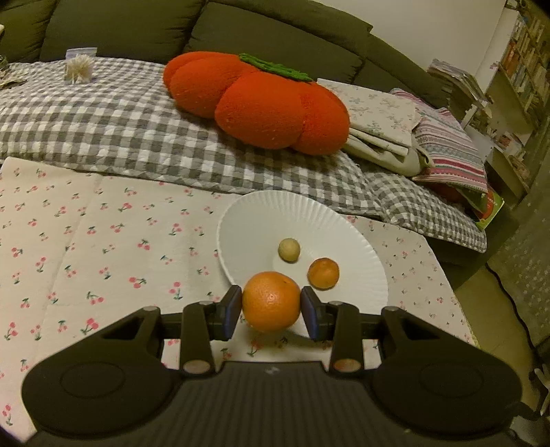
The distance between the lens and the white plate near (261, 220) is 31.3 cm.
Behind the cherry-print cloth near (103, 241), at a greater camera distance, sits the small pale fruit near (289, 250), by 7.0 cm.
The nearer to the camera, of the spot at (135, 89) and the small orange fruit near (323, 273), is the small orange fruit near (323, 273).
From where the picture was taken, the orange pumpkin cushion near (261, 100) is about 31.8 cm away.
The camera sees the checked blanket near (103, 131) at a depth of 28.1 cm.
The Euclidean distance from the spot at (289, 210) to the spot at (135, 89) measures 35.9 cm.
